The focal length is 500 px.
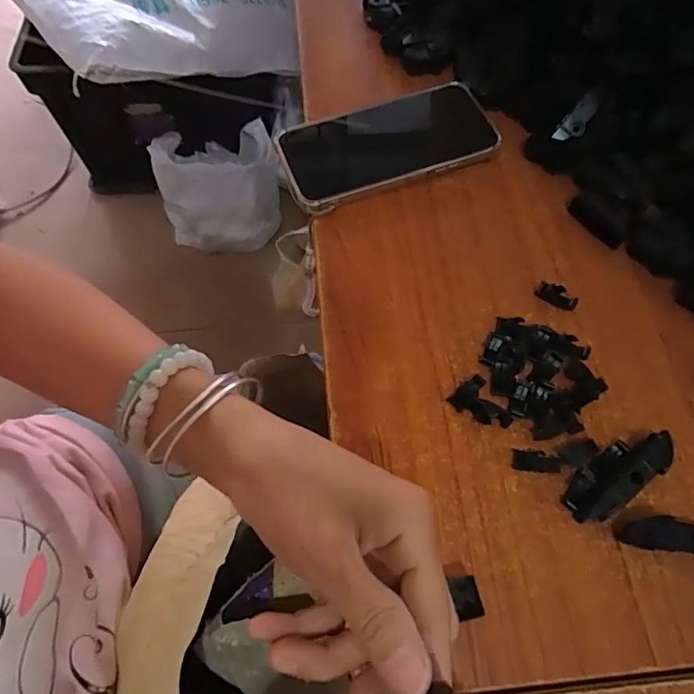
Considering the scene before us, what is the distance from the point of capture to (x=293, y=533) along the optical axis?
175mm

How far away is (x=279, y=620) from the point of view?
192mm

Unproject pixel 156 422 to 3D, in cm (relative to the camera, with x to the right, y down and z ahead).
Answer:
(-8.6, 3.4, 22.6)

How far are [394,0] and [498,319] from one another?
1.050 ft

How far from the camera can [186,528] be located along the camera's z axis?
0.311m

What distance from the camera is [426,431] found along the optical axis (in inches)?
12.08

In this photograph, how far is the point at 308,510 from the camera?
0.582ft

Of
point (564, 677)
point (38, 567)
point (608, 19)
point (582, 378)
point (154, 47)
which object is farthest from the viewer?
point (154, 47)

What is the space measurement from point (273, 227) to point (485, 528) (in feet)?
2.828

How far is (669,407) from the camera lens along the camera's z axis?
1.029 feet

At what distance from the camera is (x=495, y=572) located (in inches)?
10.80

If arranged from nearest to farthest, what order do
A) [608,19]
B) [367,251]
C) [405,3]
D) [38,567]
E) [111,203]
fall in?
[38,567]
[367,251]
[608,19]
[405,3]
[111,203]

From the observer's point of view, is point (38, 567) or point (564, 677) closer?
point (38, 567)

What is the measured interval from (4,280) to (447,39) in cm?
37.8

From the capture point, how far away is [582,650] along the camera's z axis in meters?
0.262

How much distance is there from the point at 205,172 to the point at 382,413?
2.570 feet

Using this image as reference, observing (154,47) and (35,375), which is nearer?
(35,375)

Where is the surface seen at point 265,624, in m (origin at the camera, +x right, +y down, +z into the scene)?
(-0.031, 0.105, 0.190)

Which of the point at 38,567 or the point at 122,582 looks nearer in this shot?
the point at 38,567

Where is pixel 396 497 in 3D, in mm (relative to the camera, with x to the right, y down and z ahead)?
(18, 56, 186)

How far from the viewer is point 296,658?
0.181 m

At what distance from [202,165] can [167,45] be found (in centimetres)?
28.0

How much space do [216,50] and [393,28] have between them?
0.392 metres
